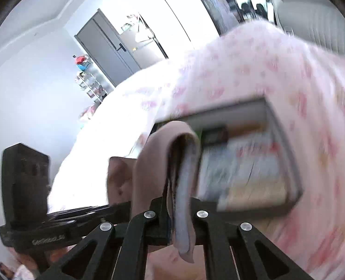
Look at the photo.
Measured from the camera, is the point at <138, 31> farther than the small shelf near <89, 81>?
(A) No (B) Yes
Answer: A
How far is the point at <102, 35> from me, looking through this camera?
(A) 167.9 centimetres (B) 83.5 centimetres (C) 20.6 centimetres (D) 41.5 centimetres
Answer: A
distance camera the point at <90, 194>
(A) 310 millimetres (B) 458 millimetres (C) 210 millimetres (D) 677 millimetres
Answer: B
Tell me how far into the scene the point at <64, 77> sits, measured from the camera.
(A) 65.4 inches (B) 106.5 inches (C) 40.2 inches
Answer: A
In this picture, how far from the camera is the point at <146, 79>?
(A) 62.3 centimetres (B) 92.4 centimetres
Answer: B
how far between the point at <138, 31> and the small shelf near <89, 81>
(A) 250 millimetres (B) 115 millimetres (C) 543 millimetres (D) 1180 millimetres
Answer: D
